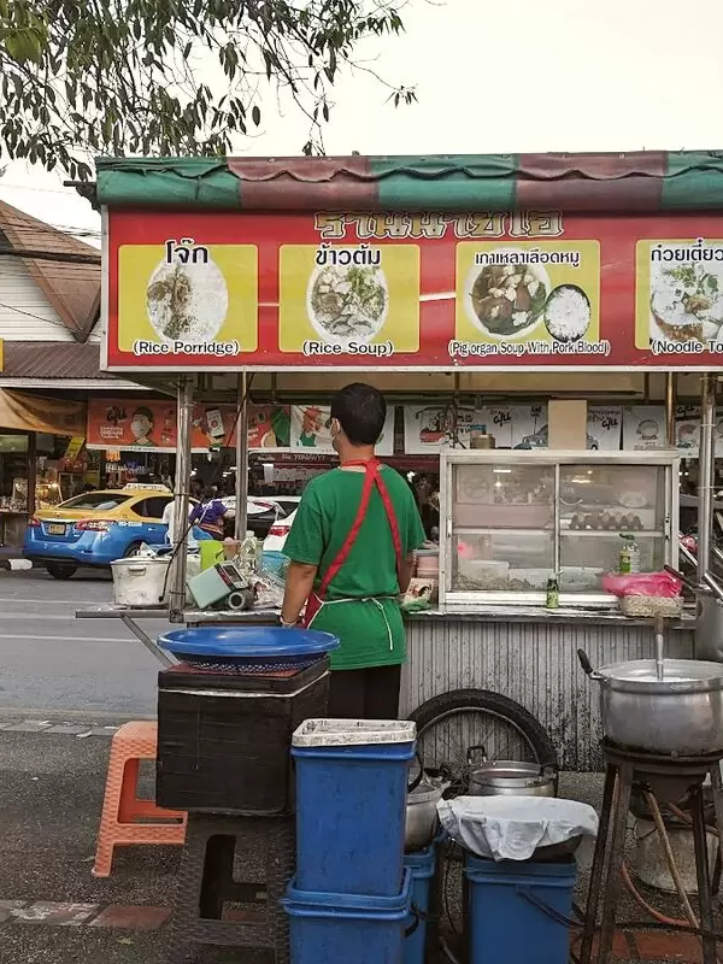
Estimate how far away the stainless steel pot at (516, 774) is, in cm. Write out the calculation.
Edge pixels: (467, 775), (556, 778)
Actual span ≈ 37.5 cm
Apparent span = sqrt((556 - 467)^2 + (778 - 775)^2) = 89 px
Focal length ≈ 940 px
Distance from the camera = focal length * actual span / apparent span = 940 * 37.5 / 89 = 396.1 cm
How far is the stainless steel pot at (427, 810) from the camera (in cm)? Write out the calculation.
Edge pixels: (428, 777), (408, 852)
Actual span ≈ 29.9 cm
Apparent span = sqrt((428 - 408)^2 + (852 - 777)^2) = 78 px
Distance from the camera = focal length * actual span / apparent span = 940 * 29.9 / 78 = 360.3 cm
